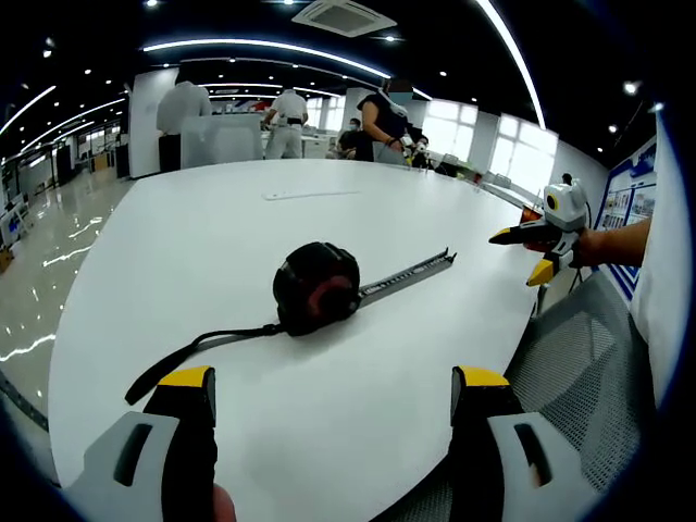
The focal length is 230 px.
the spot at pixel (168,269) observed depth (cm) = 27
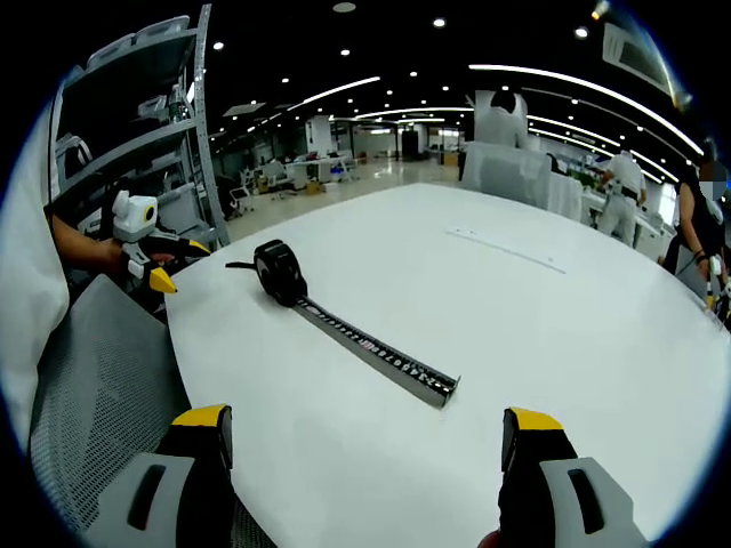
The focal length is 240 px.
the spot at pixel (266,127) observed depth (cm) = 476
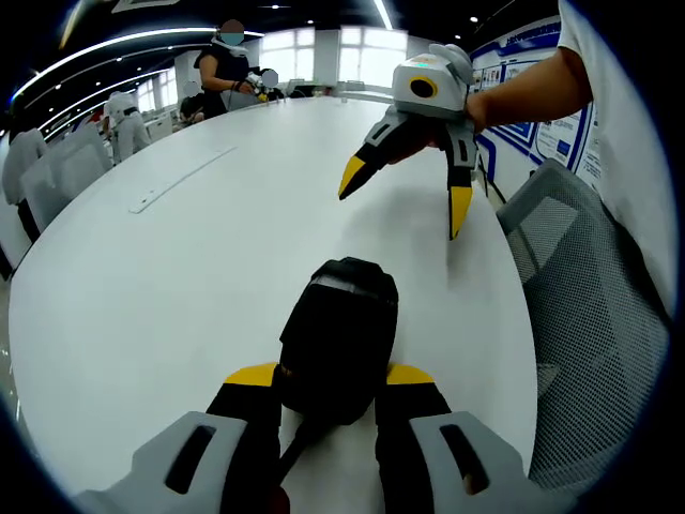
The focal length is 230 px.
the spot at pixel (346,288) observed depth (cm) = 9
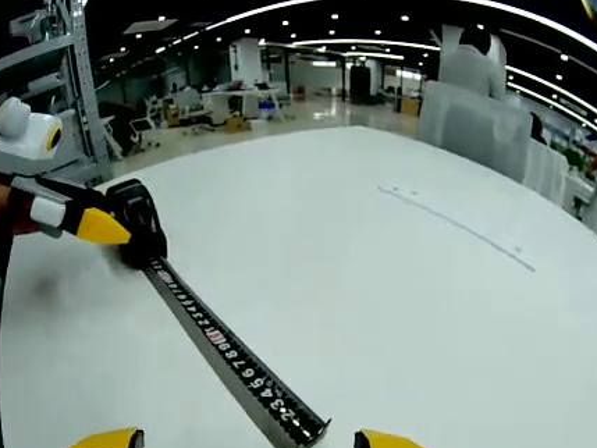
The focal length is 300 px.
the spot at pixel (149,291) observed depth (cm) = 25
